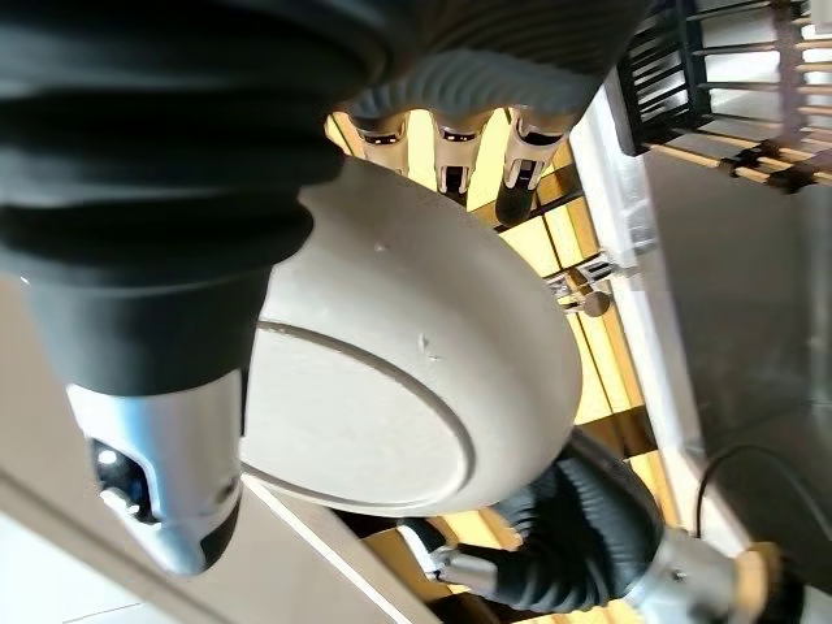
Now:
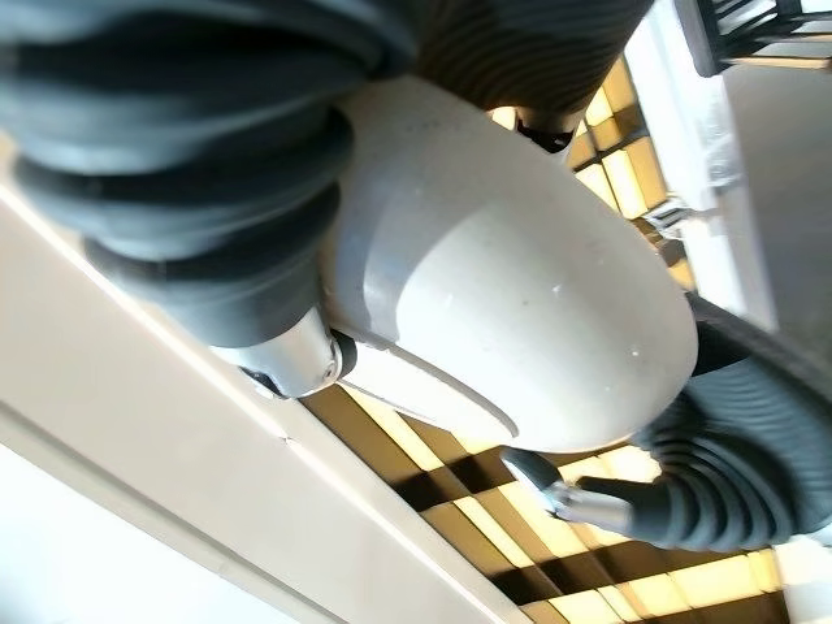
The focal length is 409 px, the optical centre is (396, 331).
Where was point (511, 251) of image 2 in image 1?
moved
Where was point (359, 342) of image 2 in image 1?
moved
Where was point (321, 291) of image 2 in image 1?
moved
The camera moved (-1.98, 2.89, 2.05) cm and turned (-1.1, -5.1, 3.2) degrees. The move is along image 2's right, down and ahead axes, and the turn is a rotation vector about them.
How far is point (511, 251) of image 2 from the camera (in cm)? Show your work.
Same point in image 1: it moved, so can't triangulate
Depth ≈ 7.1 cm
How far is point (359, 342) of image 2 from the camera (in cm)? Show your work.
Same point in image 1: it moved, so can't triangulate
Depth ≈ 8.6 cm
